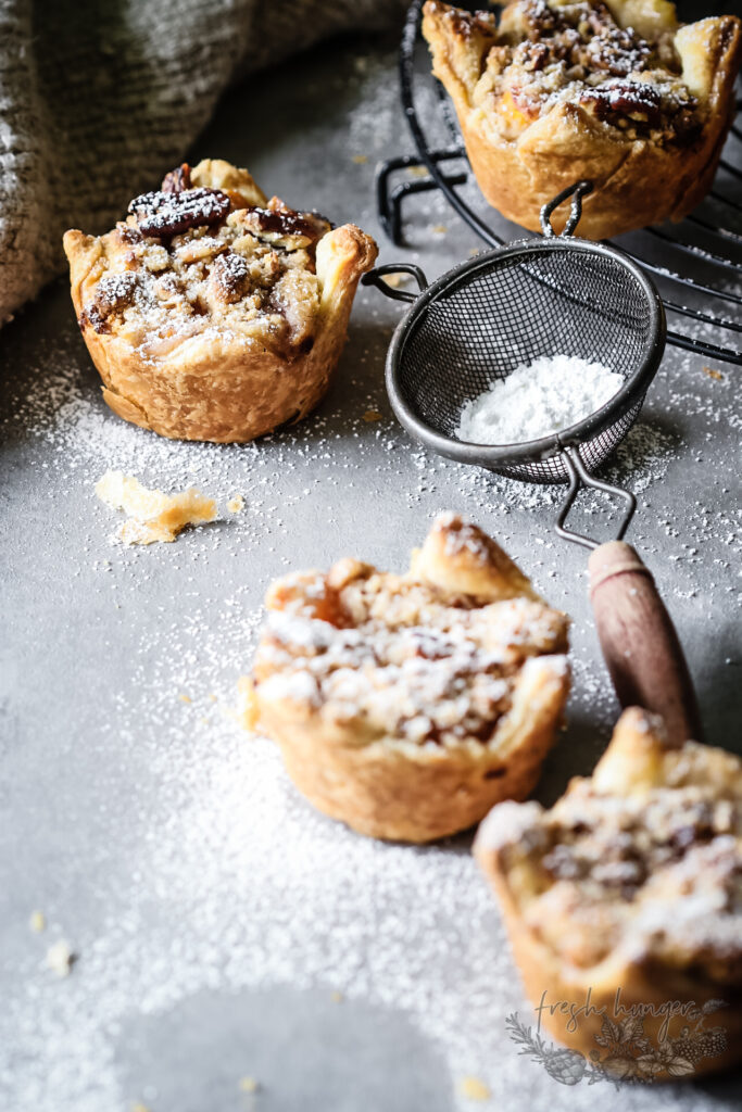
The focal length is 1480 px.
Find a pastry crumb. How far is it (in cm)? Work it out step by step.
Pixel: (152, 508)
Edge pixels: (96, 493), (213, 520)
Size in the image = √((213 - 96)² + (520 - 493)²) = 120 px
Actual size ≈ 3.4 cm
Depth = focal length · actual size / size in the image = 1480 · 3.4 / 120 = 41.9 cm
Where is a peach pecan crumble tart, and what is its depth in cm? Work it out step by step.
Pixel: (412, 685)
Edge pixels: (249, 728), (565, 636)
Size in the image = √((565 - 249)² + (728 - 636)²) = 329 px
Actual size ≈ 7.4 cm
Depth = focal length · actual size / size in the image = 1480 · 7.4 / 329 = 33.3 cm
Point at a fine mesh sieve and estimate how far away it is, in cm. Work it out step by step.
Pixel: (510, 337)
Edge pixels: (492, 252), (683, 737)
Size in the image = √((683 - 492)² + (737 - 252)²) = 521 px
Actual size ≈ 14.6 cm
Depth = focal length · actual size / size in the image = 1480 · 14.6 / 521 = 41.5 cm
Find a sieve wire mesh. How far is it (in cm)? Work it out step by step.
Pixel: (523, 333)
Edge pixels: (397, 374), (650, 312)
Size in the image = √((650 - 397)² + (374 - 312)²) = 260 px
Actual size ≈ 7.5 cm
Depth = focal length · actual size / size in the image = 1480 · 7.5 / 260 = 42.7 cm
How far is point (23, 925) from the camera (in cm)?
33.9
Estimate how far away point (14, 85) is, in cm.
49.1
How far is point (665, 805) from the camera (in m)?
0.31
